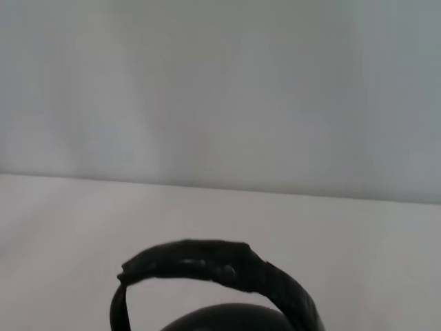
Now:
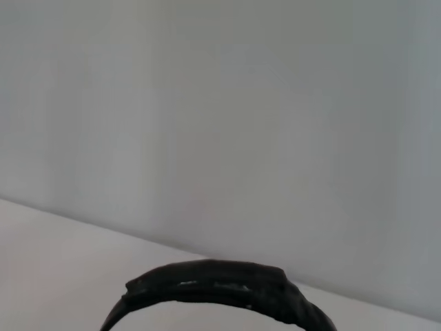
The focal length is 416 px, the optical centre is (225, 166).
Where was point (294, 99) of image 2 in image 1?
[247, 20]
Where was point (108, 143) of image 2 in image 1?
[102, 104]
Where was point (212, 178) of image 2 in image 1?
[198, 115]
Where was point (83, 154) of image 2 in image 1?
[85, 119]
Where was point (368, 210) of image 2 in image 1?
[341, 110]
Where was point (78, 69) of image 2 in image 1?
[55, 42]
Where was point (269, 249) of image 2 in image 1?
[264, 167]
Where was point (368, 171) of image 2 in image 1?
[331, 73]
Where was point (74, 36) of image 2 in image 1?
[41, 11]
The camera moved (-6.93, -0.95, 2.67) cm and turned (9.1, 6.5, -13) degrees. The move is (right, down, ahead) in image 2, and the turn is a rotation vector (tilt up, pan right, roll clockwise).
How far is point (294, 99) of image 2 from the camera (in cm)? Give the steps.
Match in image 1: (247, 20)
Lens distortion: small
Without the rotation = (247, 20) rotated by (-9.1, -6.5, 13) degrees = (224, 94)
Parallax in x = 224 - 294 = -70 px
Pixels from centre = 224 - 225 = -1 px
Depth = (focal length · move right - pixels from centre · move ahead) / parallax = (416 · (-6.93) - (-1) · 2.67) / (-70) = (-2882.88 - (-2.67)) / (-70) = -2880.21 / (-70) = 41.1 cm
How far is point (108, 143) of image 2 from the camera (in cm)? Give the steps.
Match in image 1: (102, 104)
Lens distortion: small
Without the rotation = (102, 104) rotated by (-9.1, -6.5, 13) degrees = (62, 137)
Parallax in x = 62 - 108 = -46 px
Pixels from centre = 62 - 225 = -163 px
Depth = (focal length · move right - pixels from centre · move ahead) / parallax = (416 · (-6.93) - (-163) · 2.67) / (-46) = (-2882.88 - (-435.21)) / (-46) = -2447.67 / (-46) = 53.2 cm
